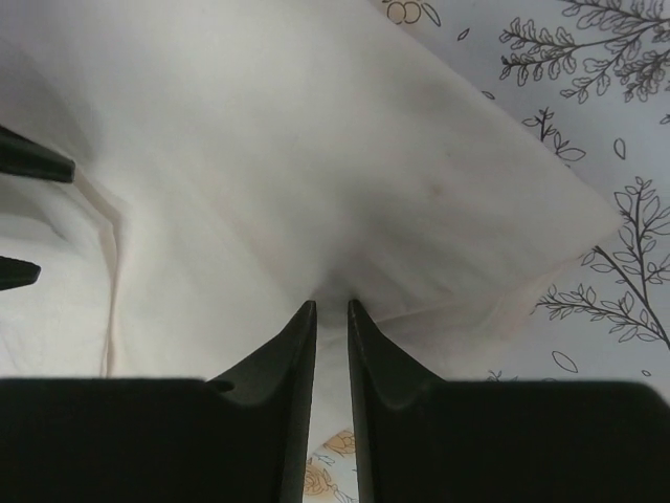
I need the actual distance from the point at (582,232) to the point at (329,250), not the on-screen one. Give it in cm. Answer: approximately 7.9 cm
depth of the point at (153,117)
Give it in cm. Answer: approximately 14.0 cm
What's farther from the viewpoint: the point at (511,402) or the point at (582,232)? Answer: the point at (582,232)
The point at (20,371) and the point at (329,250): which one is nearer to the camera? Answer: the point at (329,250)
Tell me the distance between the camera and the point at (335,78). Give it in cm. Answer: approximately 11.9 cm
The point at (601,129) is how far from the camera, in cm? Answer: approximately 10.7 cm
